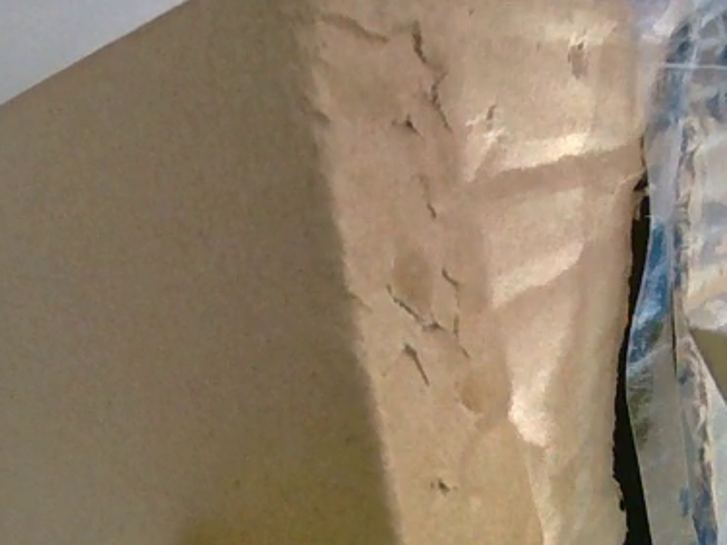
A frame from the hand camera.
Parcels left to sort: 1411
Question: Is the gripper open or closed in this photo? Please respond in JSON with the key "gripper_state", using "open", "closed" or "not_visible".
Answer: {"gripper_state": "not_visible"}

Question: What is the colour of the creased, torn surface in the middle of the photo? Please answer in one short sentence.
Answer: The creased surface is light brown.

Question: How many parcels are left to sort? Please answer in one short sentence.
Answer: There are 1411 parcels left to sort.

Question: For this image, determine the depth of the box @ (208, 334). Give it in mm. Leave out the unit.
Answer: 78

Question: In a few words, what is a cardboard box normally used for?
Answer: Storing or shipping goods

Question: What's the z-distance of the point at (685, 299) from the camera? Give it in mm. Leave out the unit.
Answer: 114

Question: Roughly how far is the box @ (208, 334) from the point at (685, 299) in the actual scene? Give it in mm. Leave out the unit.
Answer: 74

